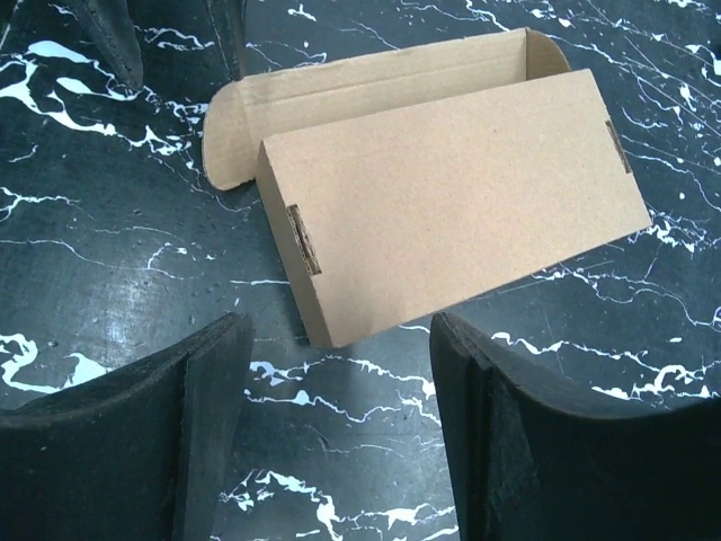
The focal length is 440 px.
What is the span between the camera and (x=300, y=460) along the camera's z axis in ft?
0.71

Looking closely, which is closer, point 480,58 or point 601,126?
point 601,126

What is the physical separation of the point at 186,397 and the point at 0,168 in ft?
0.60

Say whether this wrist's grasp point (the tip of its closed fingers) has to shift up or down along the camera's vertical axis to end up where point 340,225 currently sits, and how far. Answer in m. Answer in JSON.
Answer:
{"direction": "up", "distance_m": 0.037}

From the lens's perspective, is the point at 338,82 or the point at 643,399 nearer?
the point at 338,82

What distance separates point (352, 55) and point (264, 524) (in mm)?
253

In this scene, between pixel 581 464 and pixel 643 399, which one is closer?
pixel 581 464

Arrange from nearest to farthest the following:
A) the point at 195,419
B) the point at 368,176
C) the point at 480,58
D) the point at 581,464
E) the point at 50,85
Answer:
1. the point at 581,464
2. the point at 195,419
3. the point at 368,176
4. the point at 50,85
5. the point at 480,58

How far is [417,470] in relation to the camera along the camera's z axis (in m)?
0.23

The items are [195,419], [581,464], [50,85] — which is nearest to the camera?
[581,464]

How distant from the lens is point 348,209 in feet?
0.61

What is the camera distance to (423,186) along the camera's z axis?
0.648 ft

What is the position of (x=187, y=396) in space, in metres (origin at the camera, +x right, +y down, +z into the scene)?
(-0.038, 0.026, 0.095)

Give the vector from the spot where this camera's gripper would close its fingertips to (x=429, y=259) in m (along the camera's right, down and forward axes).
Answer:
(0.038, -0.023, 0.044)

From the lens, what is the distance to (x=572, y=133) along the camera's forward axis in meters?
0.22

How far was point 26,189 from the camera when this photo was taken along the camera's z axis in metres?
0.20

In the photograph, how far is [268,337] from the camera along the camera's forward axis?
0.723 feet

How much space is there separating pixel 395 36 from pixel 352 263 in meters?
0.16

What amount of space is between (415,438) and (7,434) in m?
0.21

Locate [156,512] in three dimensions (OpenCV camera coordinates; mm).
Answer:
(-38, 44, 80)

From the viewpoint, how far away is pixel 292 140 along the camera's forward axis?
0.604ft

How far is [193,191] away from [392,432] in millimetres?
160

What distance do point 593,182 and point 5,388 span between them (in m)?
0.29

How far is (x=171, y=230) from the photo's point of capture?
0.22m

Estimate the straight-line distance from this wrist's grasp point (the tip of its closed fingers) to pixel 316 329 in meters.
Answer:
0.05

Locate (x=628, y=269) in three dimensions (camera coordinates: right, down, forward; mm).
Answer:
(174, -3, 286)

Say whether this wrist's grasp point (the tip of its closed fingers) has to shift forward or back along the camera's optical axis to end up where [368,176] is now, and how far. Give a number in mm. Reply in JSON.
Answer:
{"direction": "forward", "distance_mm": 42}
